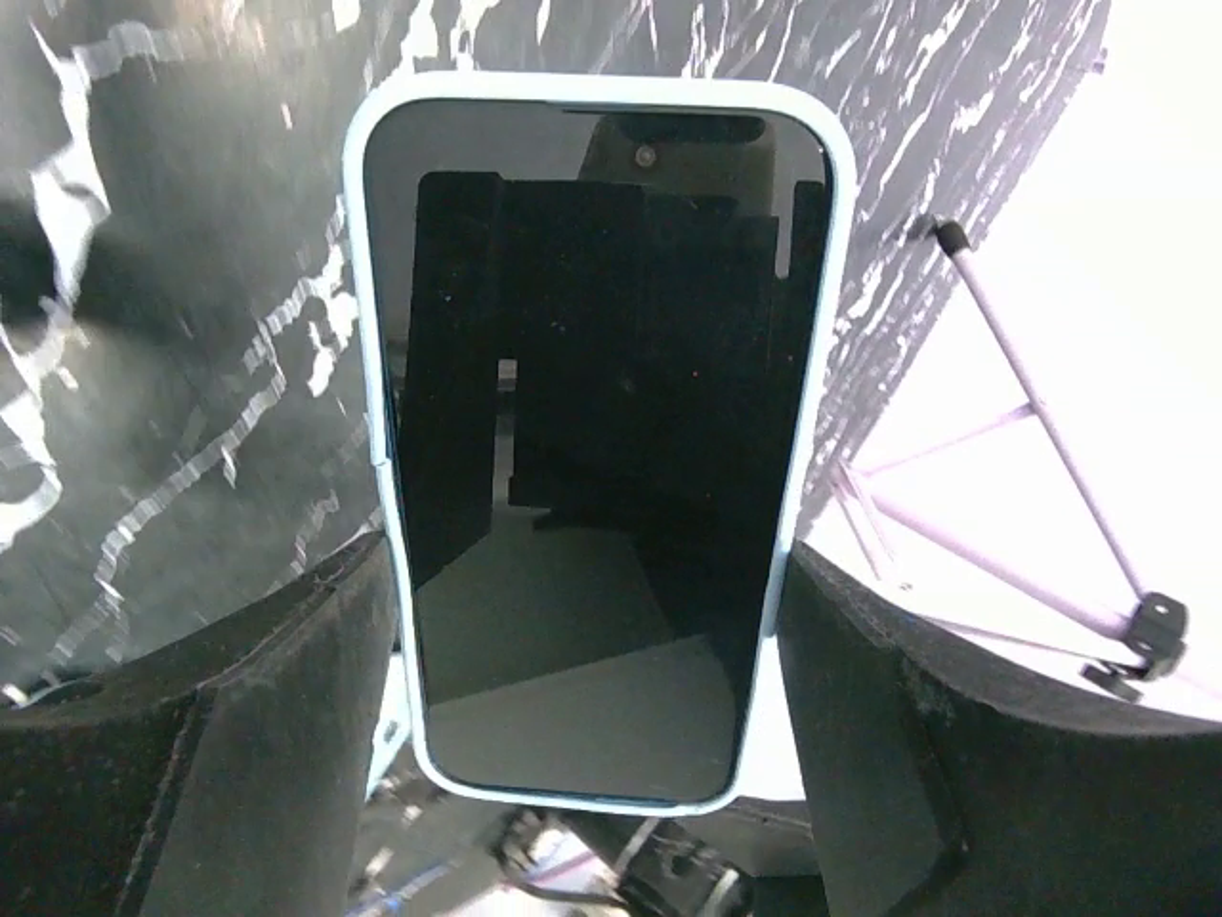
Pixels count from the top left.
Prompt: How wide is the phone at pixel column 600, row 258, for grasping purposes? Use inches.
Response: For the phone at pixel column 600, row 258, the width is 3.1 in.

